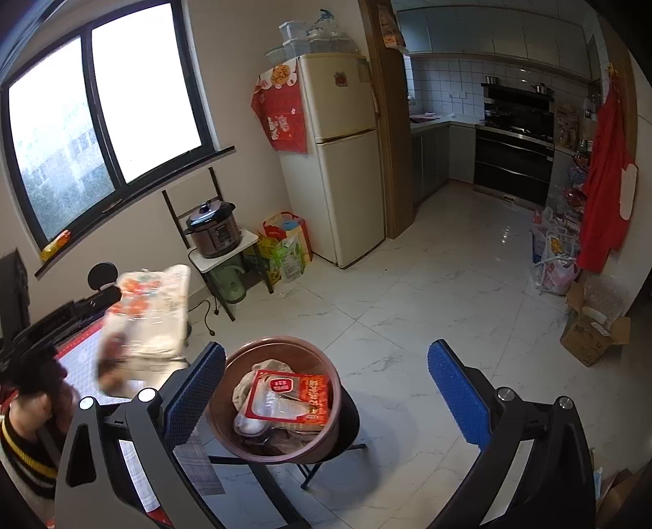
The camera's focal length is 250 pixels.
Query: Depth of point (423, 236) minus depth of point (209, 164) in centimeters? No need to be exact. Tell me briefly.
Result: 50 centimetres farther.
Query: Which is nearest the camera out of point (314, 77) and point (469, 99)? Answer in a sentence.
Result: Point (314, 77) is closer to the camera.
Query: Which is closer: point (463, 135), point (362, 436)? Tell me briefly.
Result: point (362, 436)
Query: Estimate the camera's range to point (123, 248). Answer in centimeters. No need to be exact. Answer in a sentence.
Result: It's roughly 117 centimetres from the lens.
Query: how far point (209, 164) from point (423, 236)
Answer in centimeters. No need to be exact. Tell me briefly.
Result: Roughly 166 centimetres in a straight line.
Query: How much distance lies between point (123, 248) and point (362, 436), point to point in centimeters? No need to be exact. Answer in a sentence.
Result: They're about 165 centimetres apart.
